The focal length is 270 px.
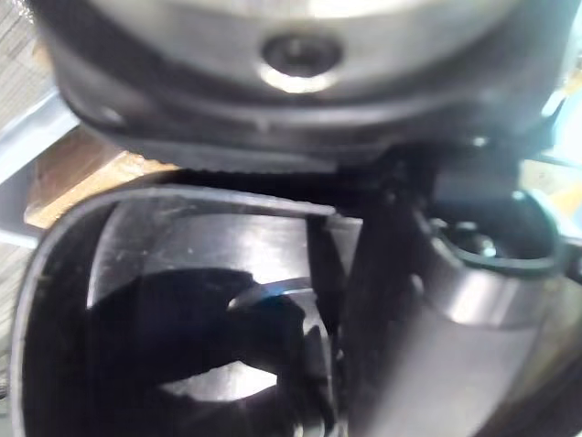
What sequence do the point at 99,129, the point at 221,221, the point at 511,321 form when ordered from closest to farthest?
1. the point at 511,321
2. the point at 99,129
3. the point at 221,221

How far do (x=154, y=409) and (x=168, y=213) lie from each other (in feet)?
0.233

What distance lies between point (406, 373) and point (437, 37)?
0.190 feet

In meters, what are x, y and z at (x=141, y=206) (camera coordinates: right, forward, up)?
(-0.042, 0.079, 0.003)

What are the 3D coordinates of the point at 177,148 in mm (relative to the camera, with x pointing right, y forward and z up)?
(-25, 62, 15)

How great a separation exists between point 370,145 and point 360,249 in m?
0.022

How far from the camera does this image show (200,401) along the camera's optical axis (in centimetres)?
9.9

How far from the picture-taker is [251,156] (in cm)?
6.0

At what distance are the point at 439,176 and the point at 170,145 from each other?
0.056m

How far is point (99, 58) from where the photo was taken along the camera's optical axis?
2.19 inches

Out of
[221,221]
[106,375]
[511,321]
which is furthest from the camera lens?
[106,375]

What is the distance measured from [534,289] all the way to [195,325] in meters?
0.099

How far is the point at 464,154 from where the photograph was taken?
0.052 meters

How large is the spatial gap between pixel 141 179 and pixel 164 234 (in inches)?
1.04

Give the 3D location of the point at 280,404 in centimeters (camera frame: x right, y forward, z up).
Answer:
(-0.4, 9.2, -6.4)

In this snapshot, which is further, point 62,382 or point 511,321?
point 62,382

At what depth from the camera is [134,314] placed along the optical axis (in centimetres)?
8.9

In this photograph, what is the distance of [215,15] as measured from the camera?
49mm

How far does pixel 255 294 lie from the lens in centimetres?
9.8

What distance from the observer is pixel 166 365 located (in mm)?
99

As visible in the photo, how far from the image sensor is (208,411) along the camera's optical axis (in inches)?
3.84

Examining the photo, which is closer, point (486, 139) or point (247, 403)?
point (486, 139)
